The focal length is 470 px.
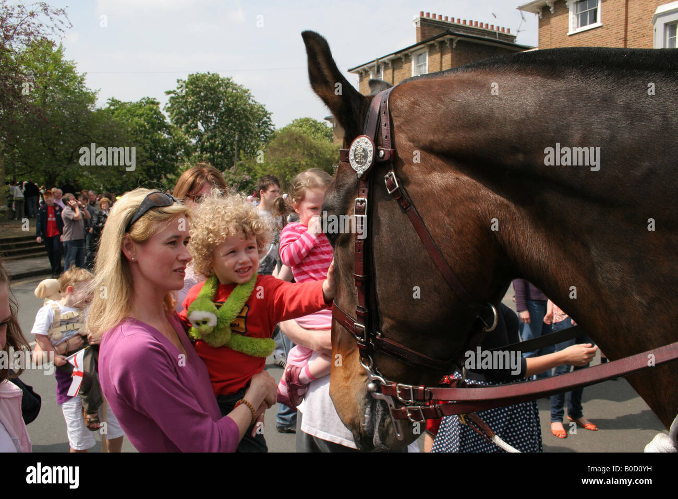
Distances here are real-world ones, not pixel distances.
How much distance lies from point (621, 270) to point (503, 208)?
0.35 metres

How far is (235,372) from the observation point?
2240 millimetres

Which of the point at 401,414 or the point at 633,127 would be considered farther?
the point at 401,414

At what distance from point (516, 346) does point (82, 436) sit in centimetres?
325

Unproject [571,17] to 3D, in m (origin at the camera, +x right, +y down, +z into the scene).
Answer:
(9.04, -9.00, 18.39)

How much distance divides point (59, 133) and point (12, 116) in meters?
12.2

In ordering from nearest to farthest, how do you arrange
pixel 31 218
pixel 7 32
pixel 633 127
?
pixel 633 127, pixel 7 32, pixel 31 218

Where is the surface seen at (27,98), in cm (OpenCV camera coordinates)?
(-1139, -552, 1733)

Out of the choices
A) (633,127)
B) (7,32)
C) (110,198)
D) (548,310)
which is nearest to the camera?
(633,127)

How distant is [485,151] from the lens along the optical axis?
4.58 ft

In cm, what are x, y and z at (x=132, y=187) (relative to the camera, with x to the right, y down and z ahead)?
(-1528, -461, 3503)

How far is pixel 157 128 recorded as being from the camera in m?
48.4

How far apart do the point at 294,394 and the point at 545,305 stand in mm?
3679

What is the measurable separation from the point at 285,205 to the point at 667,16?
1528 cm

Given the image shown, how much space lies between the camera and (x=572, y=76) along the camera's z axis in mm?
1332

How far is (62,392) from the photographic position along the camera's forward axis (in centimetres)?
365

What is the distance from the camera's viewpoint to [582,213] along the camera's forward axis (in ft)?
4.30

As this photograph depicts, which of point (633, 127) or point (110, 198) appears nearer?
point (633, 127)

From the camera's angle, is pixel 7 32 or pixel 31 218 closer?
pixel 7 32

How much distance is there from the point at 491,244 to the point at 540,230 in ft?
0.48

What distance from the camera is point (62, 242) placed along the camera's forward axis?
14.5 m

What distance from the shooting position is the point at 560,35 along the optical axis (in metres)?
19.1

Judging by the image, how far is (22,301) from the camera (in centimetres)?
1017
